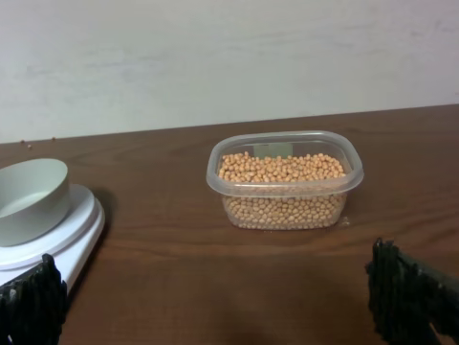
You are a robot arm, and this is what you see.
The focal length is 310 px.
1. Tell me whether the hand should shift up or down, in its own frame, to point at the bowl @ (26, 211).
down
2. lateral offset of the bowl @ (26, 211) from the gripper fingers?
17.7 cm to the left
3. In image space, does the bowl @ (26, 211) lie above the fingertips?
yes
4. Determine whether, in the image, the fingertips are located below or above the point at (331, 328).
above
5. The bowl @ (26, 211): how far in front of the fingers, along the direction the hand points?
about 18.3 cm
